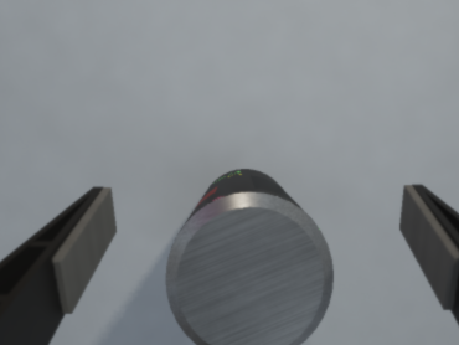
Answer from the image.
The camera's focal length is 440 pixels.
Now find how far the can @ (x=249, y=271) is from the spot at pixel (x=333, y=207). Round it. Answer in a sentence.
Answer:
The can @ (x=249, y=271) lies at a distance from the spot at pixel (x=333, y=207) of about 0.14 metres.
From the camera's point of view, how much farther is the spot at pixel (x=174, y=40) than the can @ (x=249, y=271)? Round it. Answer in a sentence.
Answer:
Behind the can @ (x=249, y=271), at a greater camera distance, sits the spot at pixel (x=174, y=40), by 0.13 metres.
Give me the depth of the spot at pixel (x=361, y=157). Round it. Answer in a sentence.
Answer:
From where the picture was taken, the spot at pixel (x=361, y=157) is about 0.27 metres away.
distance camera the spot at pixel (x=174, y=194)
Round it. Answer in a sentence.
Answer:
The distance from the camera to the spot at pixel (x=174, y=194) is 0.27 metres.
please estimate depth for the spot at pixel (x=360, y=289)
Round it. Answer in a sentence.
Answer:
The spot at pixel (x=360, y=289) lies at roughly 0.27 metres from the camera.
